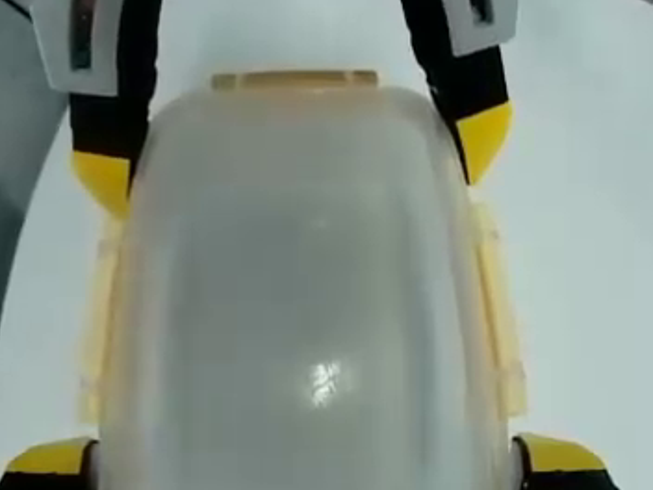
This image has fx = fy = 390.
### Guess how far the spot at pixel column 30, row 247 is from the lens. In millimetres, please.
Somewhere near 181 mm.

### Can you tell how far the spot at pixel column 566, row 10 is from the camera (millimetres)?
About 333 mm from the camera.

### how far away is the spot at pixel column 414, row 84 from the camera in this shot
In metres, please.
The depth is 0.243 m.

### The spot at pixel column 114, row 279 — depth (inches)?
Its depth is about 4.2 in.

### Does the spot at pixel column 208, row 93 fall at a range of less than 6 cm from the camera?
no

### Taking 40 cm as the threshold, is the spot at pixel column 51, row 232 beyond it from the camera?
no

